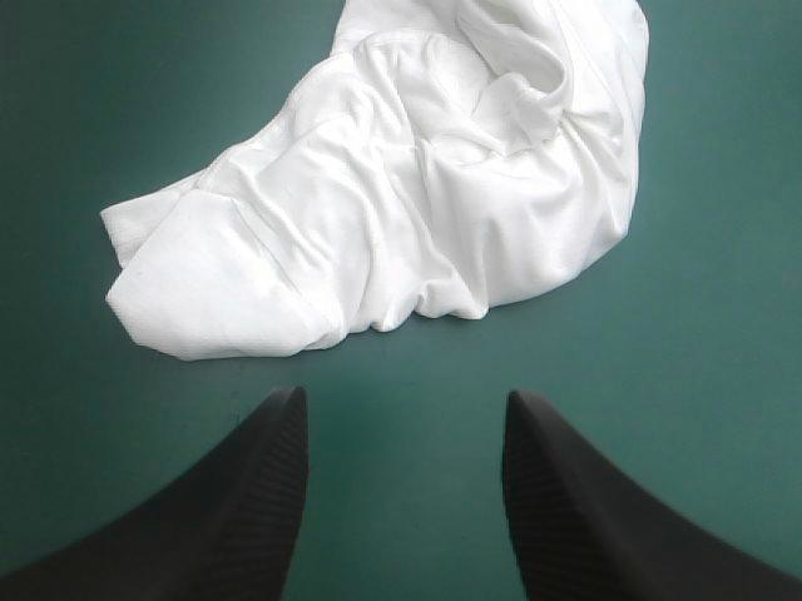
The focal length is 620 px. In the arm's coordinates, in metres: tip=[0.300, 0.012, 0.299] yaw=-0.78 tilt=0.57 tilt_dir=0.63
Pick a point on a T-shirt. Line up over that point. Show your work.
T-shirt: pixel (414, 189)
Where the gripper would land: (355, 410)
Offset right in the picture ~ 0.027 m
Offset up in the picture ~ 0.119 m
Picture right, in the arm's axes = (cos(yaw), sin(yaw)) = (cos(-0.78), sin(-0.78)) = (0.711, -0.703)
Picture up, in the arm's axes = (-sin(yaw), cos(yaw)) = (0.703, 0.711)
Move = offset right * picture right + offset up * picture up = 0.027 * (0.711, -0.703) + 0.119 * (0.703, 0.711) = (0.103, 0.066) m
Target = tip + move = (0.300, 0.012) + (0.103, 0.066) = (0.403, 0.078) m
Length of the move = sqrt(0.103**2 + 0.066**2) = 0.122 m
Lined up already (within 0.02 m)? 0.122 >= 0.02, so no
